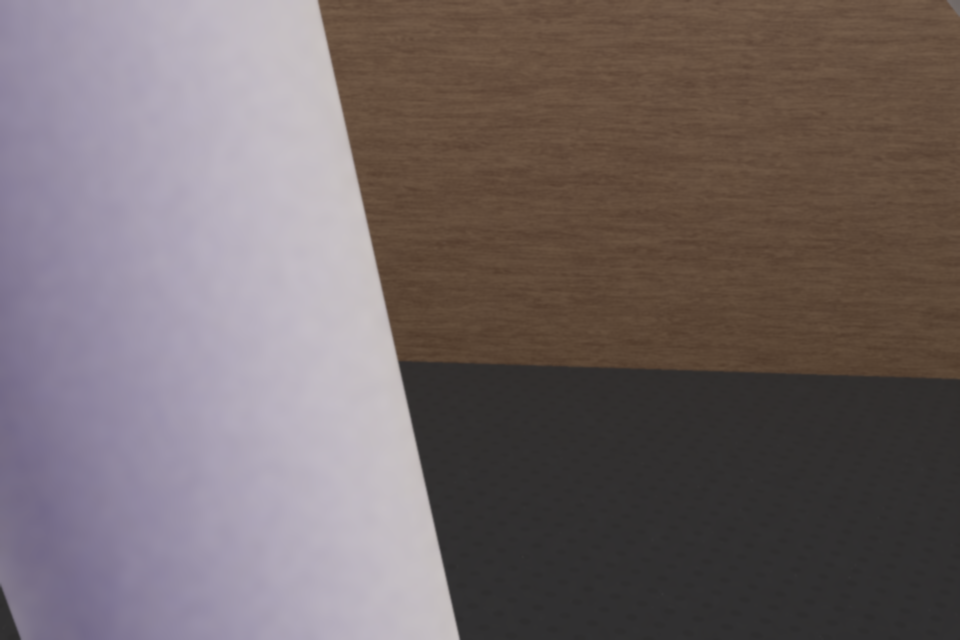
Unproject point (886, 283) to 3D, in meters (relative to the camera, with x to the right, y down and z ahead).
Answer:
(1.136, -0.102, 3.243)

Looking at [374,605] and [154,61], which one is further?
[374,605]

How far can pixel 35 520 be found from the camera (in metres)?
0.18

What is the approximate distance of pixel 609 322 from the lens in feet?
10.94

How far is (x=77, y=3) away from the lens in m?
0.15

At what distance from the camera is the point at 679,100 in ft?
10.31

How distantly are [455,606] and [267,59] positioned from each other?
6.565 ft

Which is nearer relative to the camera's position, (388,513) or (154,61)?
(154,61)

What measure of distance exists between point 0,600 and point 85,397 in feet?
7.06

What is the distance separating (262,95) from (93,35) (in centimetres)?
2.7

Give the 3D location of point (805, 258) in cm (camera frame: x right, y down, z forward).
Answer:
(90.9, -17.2, 324.0)

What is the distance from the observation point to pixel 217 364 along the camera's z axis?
0.18 metres

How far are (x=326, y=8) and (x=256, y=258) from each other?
310.3 centimetres

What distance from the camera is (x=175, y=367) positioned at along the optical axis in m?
0.17

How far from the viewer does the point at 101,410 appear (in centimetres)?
17.3

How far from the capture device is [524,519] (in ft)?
7.98

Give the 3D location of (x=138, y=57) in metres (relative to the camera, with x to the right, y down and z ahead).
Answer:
(-0.047, -0.036, 0.161)

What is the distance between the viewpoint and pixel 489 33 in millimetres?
3128

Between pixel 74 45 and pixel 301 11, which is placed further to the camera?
pixel 301 11

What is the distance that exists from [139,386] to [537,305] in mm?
3171

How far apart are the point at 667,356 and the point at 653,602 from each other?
132.0 centimetres
